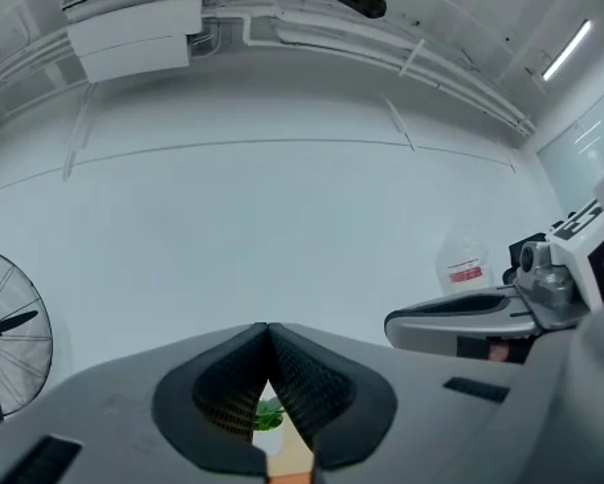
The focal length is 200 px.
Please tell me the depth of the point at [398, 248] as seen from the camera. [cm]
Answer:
The range from the camera to the point at [398, 248] is 114.6 cm.
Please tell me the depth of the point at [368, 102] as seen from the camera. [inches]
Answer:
The estimated depth of the point at [368, 102] from the camera is 64.3 in.
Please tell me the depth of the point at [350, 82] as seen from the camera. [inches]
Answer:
The z-distance from the camera to the point at [350, 82] is 67.1 in.
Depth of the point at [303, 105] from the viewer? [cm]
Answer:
The point at [303, 105] appears at a camera distance of 137.1 cm.
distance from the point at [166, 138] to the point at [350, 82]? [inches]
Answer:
Measured point to point, the point at [166, 138] and the point at [350, 82] are 72.0 in apart.
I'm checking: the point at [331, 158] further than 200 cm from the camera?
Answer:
No.
